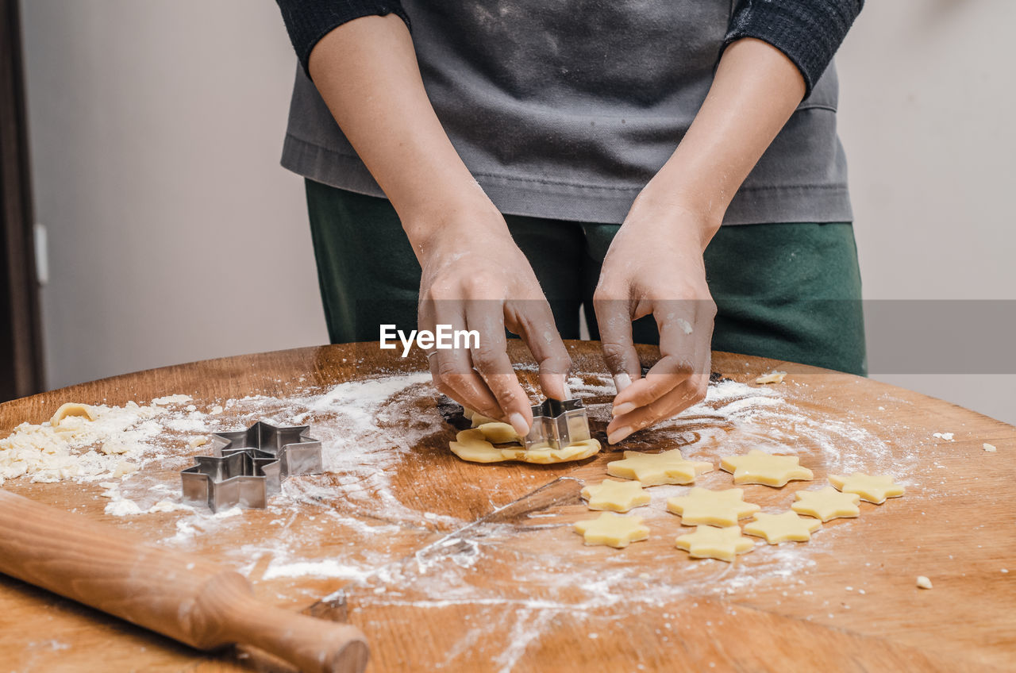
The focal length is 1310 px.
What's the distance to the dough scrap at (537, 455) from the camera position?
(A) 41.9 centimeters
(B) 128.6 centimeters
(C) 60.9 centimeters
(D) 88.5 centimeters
D

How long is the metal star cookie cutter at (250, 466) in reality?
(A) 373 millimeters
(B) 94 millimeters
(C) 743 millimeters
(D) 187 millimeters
B

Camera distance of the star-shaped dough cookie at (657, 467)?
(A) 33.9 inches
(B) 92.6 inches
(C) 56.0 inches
A

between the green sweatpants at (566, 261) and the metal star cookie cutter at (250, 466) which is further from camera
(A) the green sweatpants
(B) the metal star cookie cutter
A

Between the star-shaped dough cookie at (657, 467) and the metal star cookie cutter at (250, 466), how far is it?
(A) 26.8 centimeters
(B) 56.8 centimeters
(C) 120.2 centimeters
A

